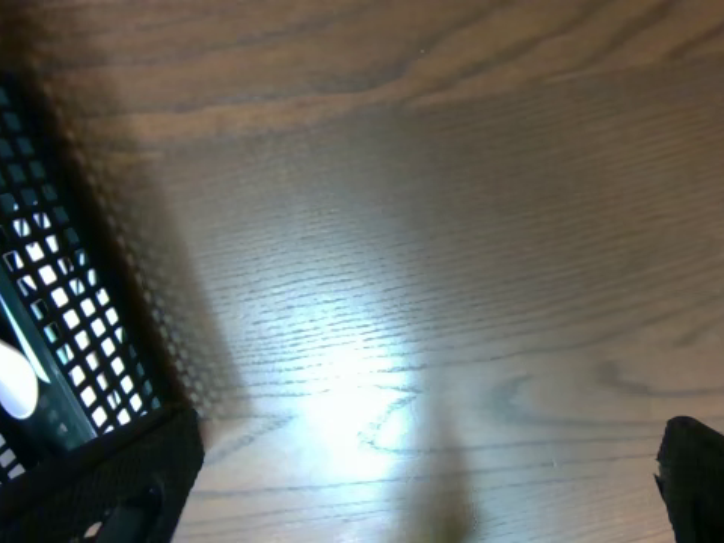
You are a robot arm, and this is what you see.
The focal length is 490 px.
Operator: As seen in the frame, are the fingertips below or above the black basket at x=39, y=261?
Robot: Below.
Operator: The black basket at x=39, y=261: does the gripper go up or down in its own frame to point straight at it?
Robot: down
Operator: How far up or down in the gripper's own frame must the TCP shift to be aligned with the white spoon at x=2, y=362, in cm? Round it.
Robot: 10 down
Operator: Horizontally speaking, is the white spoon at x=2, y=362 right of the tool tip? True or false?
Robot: False.
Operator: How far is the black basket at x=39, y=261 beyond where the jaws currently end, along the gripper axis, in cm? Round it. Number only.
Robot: 14
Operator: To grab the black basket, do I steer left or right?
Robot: left
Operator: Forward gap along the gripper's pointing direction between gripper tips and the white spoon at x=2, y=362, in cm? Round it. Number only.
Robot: 17
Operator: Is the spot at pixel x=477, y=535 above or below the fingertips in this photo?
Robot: Below.
